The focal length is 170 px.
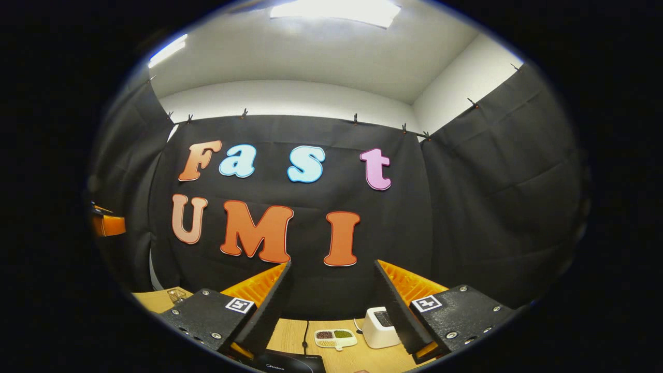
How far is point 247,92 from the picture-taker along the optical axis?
5.247 ft

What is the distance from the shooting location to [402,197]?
0.835 m

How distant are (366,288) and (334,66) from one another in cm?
250.2

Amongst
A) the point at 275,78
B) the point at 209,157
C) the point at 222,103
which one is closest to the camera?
the point at 209,157

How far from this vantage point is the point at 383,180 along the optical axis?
2.787ft

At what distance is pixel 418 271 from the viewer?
68.7 centimetres

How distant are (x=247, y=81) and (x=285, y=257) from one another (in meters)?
2.645

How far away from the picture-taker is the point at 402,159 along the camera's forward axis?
929 millimetres

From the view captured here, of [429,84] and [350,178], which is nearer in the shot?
[350,178]

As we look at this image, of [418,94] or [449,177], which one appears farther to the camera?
[418,94]

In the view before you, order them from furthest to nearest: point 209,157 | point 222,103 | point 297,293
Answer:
point 222,103 → point 209,157 → point 297,293

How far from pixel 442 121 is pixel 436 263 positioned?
1.624 m

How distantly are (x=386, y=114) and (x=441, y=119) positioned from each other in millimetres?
699

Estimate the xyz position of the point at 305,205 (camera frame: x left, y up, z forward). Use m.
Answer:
(0.125, -0.085, 0.749)

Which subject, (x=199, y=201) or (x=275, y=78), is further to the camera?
(x=275, y=78)

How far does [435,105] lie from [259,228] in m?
2.256

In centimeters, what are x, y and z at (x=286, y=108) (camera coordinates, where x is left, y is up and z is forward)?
(51.9, 103.5, 159.3)

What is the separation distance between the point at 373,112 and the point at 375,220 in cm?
162.8

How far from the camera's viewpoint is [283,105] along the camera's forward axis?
1599 mm

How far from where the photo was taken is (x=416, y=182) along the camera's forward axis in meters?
0.882

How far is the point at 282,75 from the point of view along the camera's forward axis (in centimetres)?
171.3

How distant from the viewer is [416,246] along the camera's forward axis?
2.426 ft

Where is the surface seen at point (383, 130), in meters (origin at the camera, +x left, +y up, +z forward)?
(-0.341, 0.446, 1.008)
